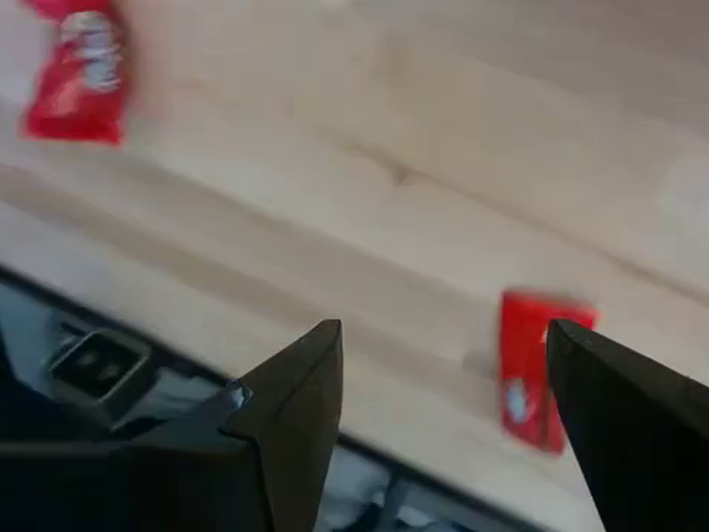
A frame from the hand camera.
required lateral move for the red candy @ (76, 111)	Left
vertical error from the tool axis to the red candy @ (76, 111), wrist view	Up 0.046 meters
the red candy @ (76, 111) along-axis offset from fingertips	0.106 meters
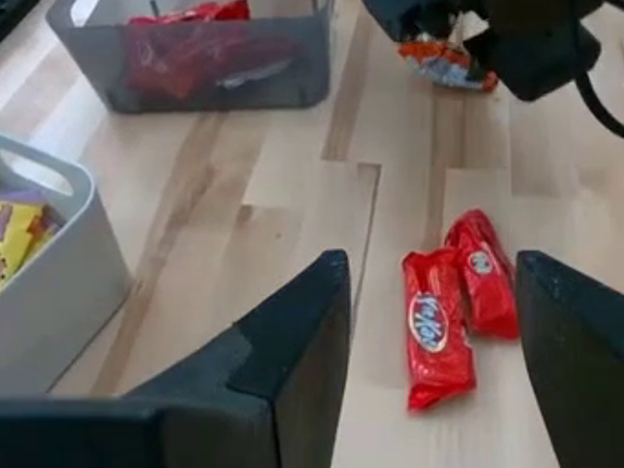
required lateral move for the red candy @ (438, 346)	Right
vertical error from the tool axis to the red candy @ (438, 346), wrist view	Down 0.130 meters
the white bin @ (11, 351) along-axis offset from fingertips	0.129 meters
